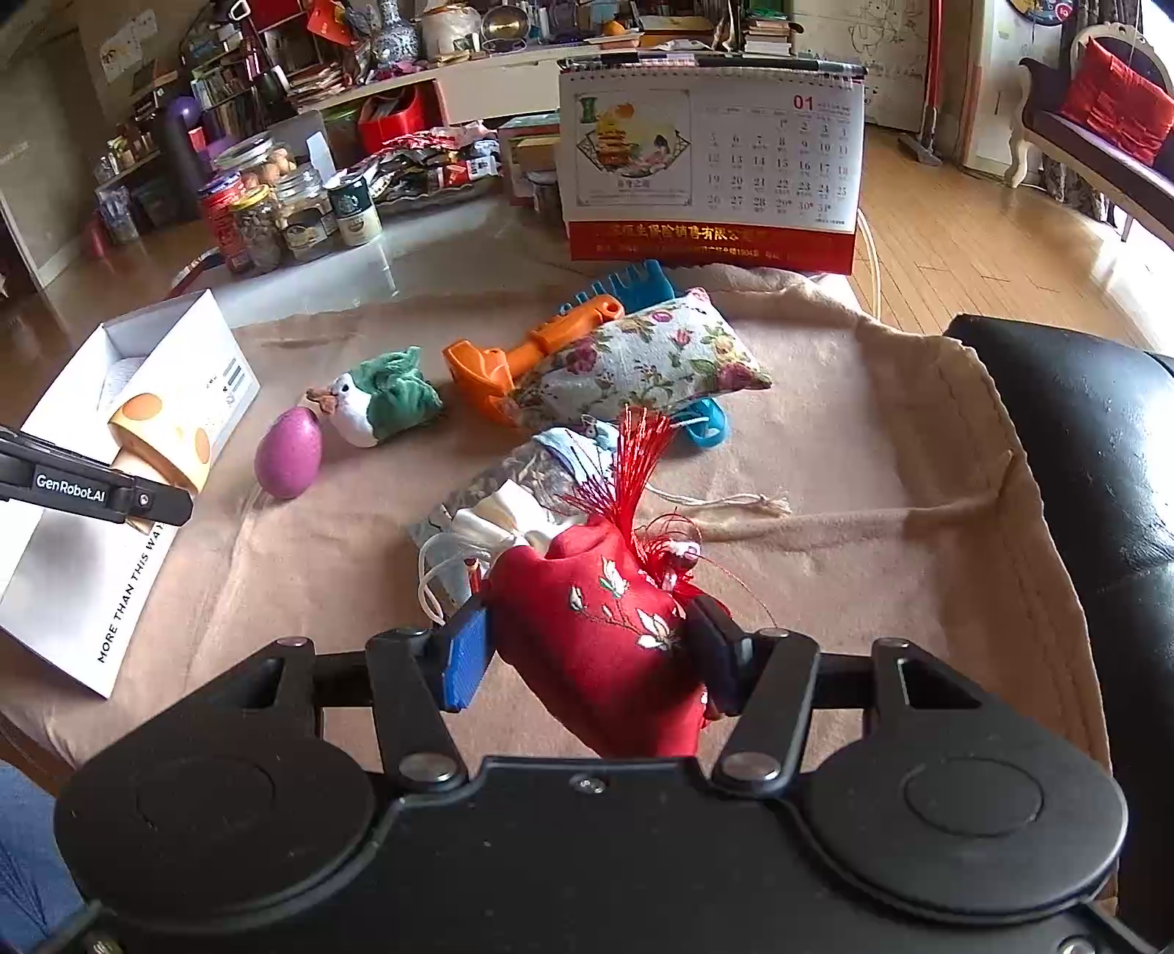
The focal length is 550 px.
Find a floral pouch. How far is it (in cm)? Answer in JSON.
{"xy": [674, 352], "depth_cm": 30.8}
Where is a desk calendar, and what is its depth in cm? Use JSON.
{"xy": [679, 164], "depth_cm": 35.7}
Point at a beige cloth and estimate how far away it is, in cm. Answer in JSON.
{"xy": [915, 534], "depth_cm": 27.6}
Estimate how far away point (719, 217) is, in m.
0.38
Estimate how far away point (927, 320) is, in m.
0.89
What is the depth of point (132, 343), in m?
0.40
